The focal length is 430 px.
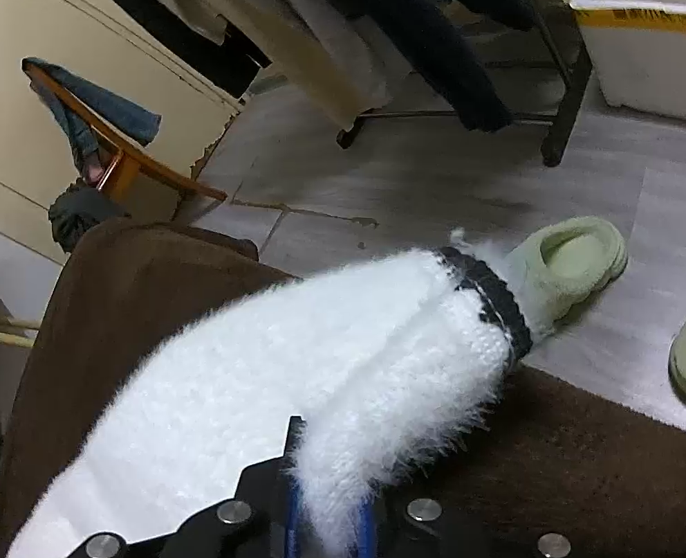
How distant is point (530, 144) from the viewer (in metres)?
0.67

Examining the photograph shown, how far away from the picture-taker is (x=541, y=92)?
695 millimetres

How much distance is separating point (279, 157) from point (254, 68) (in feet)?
1.55

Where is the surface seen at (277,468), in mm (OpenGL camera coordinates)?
(-15, -44, -91)

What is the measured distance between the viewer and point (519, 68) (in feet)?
2.50

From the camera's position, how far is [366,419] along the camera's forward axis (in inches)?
3.65

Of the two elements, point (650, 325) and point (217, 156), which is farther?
point (217, 156)

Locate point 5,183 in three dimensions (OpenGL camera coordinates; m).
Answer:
(-1.236, 0.395, -1.181)

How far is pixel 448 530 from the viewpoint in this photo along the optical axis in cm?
6.8

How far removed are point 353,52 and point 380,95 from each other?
0.246ft

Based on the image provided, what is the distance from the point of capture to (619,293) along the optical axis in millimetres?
468

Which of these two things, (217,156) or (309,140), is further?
(217,156)

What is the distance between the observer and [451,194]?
737 millimetres

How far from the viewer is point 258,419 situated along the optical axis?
127mm

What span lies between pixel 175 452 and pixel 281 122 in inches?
53.89

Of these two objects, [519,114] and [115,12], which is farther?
[115,12]

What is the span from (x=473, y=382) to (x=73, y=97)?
1.32 m

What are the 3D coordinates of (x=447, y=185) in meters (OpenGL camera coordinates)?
(0.190, 0.172, -0.752)

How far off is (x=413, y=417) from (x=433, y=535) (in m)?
0.03

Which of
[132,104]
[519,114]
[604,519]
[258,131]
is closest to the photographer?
[604,519]

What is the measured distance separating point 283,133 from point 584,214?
3.271 ft

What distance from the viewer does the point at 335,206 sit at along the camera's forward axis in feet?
3.09

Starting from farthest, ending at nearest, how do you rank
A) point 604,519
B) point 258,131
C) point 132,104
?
point 258,131, point 132,104, point 604,519
